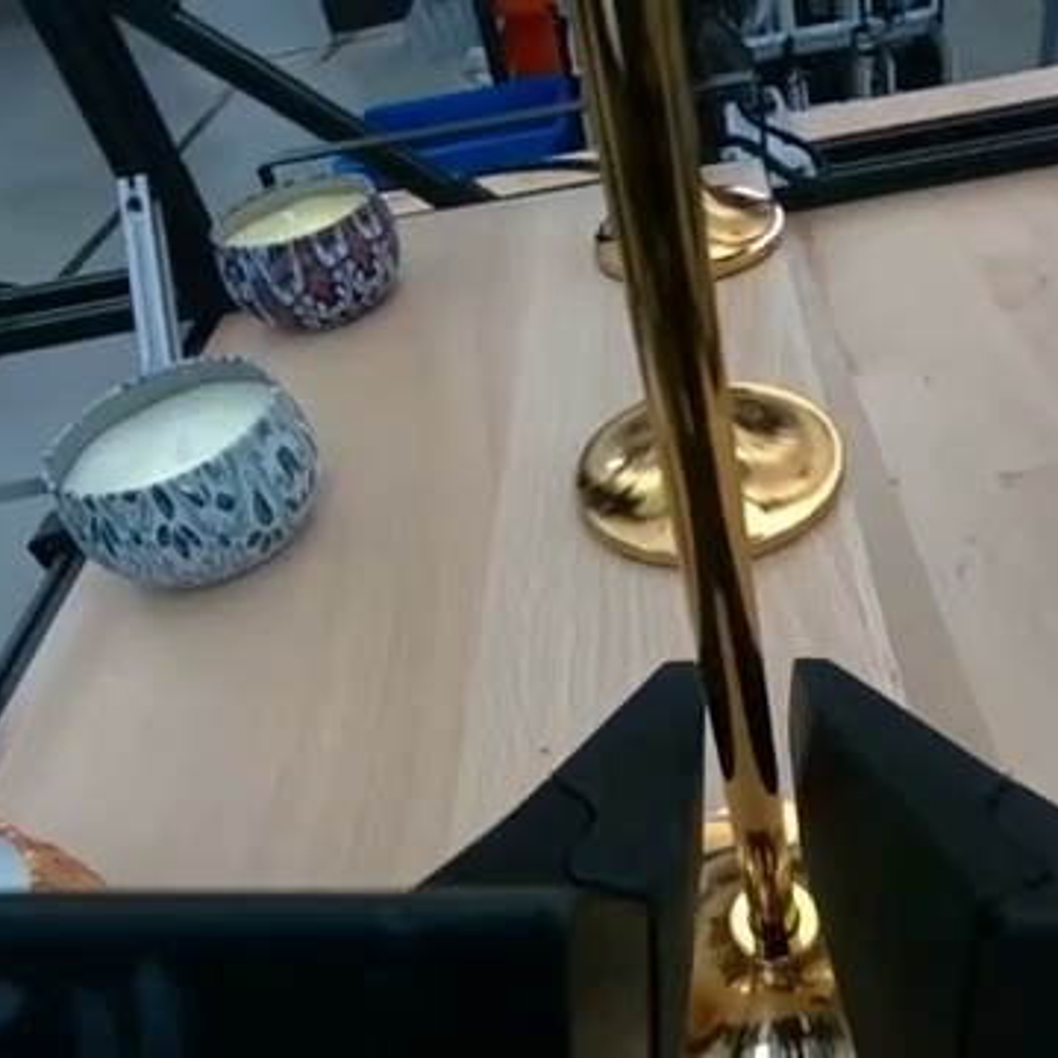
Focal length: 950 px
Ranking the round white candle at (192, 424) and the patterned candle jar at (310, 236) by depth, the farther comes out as the patterned candle jar.
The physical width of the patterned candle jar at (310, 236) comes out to 5.9 centimetres.
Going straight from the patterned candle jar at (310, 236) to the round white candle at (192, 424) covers 9.5 centimetres.
